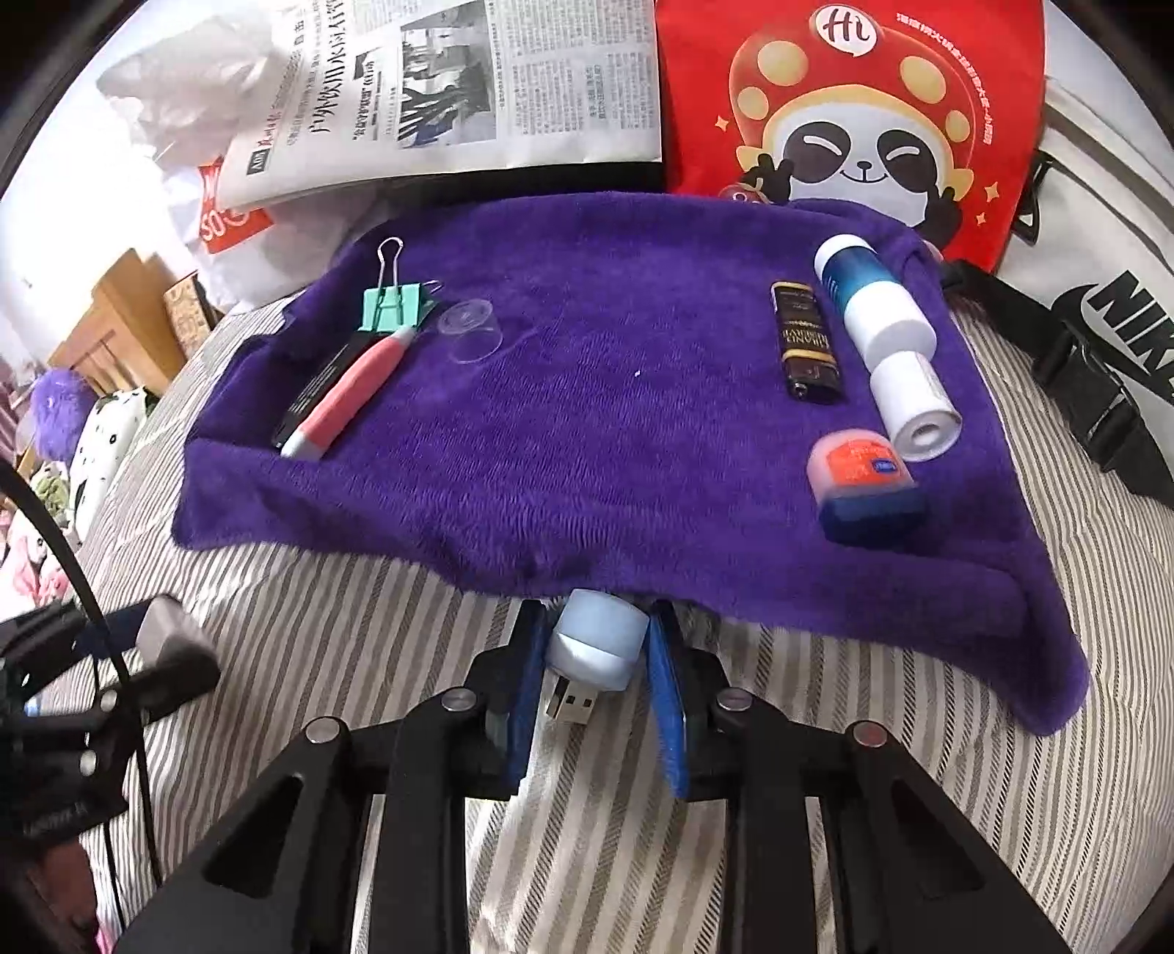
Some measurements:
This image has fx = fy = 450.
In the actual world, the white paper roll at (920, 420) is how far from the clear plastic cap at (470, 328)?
roughly 0.18 meters
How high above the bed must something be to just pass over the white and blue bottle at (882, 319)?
roughly 0.04 meters
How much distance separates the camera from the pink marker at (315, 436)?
roughly 0.16 meters
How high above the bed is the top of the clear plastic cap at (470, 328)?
roughly 0.02 meters
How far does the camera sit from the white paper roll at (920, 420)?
roughly 0.12 meters
